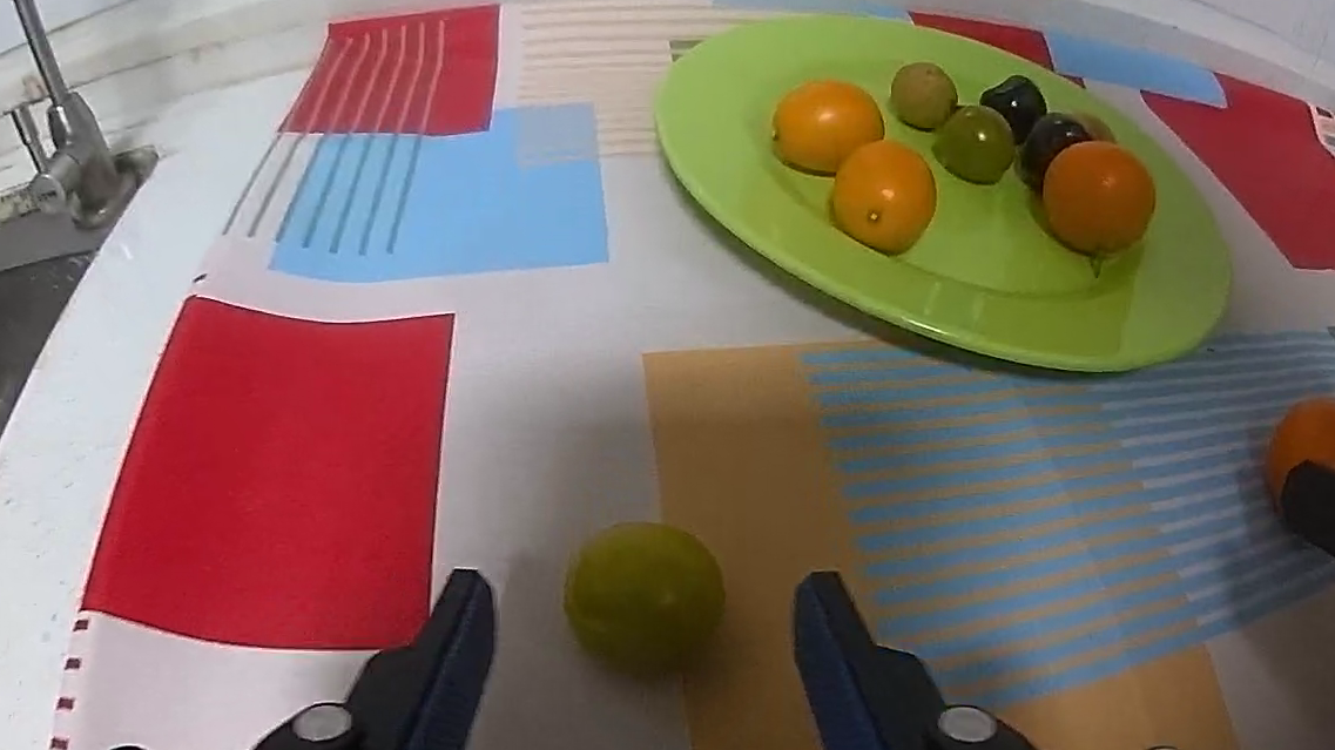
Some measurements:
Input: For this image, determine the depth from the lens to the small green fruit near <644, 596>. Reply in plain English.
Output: The depth of the small green fruit near <644, 596> is 12 cm.
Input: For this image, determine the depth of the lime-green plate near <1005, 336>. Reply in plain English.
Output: The depth of the lime-green plate near <1005, 336> is 17 cm.
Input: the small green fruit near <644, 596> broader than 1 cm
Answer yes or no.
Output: Yes.
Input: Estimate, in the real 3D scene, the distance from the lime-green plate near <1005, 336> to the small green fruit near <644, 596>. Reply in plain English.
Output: The 3D distance between the lime-green plate near <1005, 336> and the small green fruit near <644, 596> comes to 12 cm.
